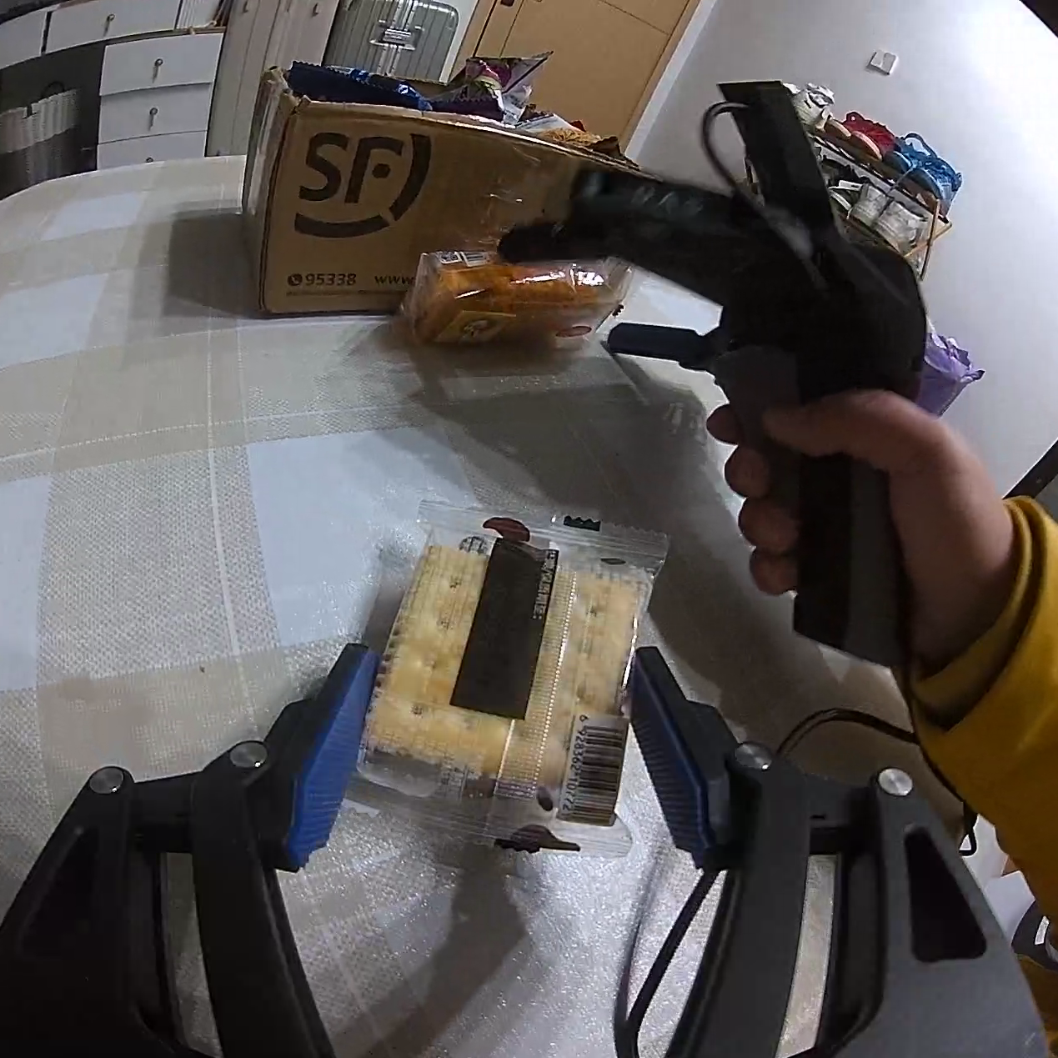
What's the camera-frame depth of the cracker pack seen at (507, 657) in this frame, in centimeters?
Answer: 11.9
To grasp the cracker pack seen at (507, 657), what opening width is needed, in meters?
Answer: 0.058
